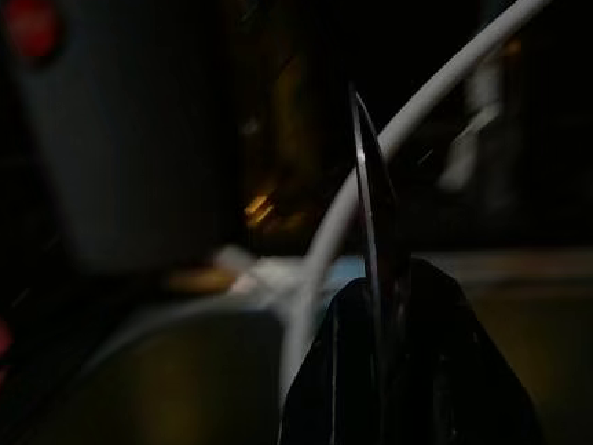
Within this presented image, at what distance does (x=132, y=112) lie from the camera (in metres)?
0.330

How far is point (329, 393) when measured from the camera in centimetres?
7.2

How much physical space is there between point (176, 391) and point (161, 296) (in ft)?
0.205

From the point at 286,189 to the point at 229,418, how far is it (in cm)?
15.6

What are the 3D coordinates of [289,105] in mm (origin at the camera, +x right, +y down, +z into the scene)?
(-4, -78, 364)

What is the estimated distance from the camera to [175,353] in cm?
36.1

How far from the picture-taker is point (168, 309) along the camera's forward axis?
0.372 metres

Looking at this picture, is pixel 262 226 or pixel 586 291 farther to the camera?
pixel 262 226

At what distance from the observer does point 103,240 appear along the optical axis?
14.16 inches

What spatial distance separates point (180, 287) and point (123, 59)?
5.89 inches

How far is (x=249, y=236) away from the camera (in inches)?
15.56

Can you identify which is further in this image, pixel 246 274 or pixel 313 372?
pixel 246 274

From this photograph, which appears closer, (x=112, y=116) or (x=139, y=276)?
(x=112, y=116)

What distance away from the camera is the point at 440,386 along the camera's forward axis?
0.071 meters

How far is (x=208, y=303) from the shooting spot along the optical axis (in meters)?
0.371

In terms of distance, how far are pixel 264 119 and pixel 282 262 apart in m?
0.096

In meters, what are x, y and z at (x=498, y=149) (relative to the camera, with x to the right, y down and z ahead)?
(0.127, -0.046, 0.335)

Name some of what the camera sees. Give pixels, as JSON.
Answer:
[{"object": "spoon", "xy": [368, 196]}]
